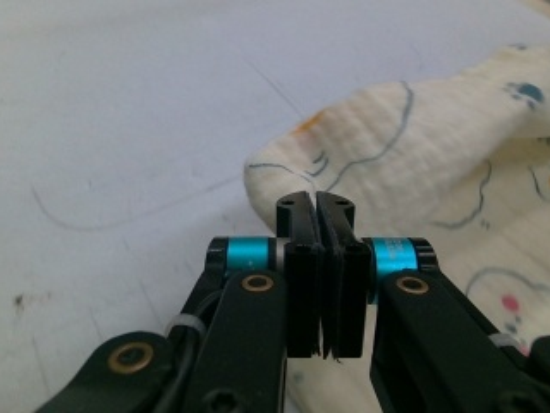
(1) How much distance separates the camera from the spot at pixel (116,272)? I need it in cm. Reply in plain English.
Solution: The depth is 14.8 centimetres.
(2) Would the spot at pixel (480,324) be more than 10 centimetres from the camera in this shot?
Solution: No
(3) Depth to the spot at pixel (432,226), please. I need it in cm. Reply in plain English.
Solution: I'd estimate 18.6 centimetres.
